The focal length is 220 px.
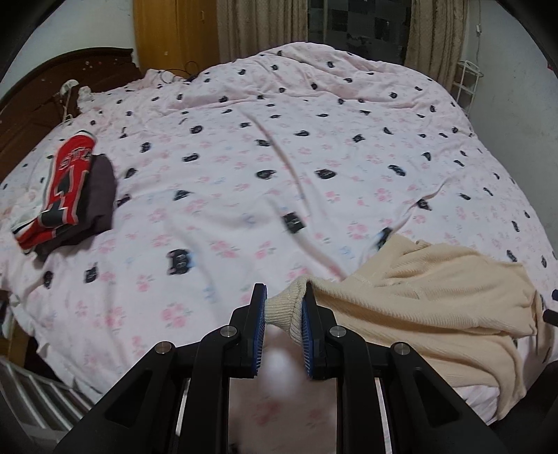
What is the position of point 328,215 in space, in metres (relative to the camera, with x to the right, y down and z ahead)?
(0.059, -0.025, 0.254)

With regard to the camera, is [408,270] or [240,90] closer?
[408,270]

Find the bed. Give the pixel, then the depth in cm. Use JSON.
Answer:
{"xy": [279, 147], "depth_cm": 37.0}

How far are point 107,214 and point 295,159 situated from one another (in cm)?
32.3

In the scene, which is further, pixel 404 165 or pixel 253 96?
pixel 253 96

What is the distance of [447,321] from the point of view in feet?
0.401

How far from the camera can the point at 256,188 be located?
289mm

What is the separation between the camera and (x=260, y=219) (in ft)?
0.781

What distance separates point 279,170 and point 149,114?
641 mm

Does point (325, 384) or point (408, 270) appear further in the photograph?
point (408, 270)

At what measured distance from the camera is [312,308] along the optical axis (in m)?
0.098

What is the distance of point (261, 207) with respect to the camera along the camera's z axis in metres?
0.241

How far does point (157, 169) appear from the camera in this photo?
0.352 metres

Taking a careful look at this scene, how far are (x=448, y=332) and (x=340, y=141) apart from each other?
0.383 m

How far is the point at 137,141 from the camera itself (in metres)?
0.433

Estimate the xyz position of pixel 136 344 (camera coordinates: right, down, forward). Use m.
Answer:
(-0.131, 0.098, 0.146)

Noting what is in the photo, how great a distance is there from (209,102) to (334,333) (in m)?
0.790

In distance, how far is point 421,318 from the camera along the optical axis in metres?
0.132
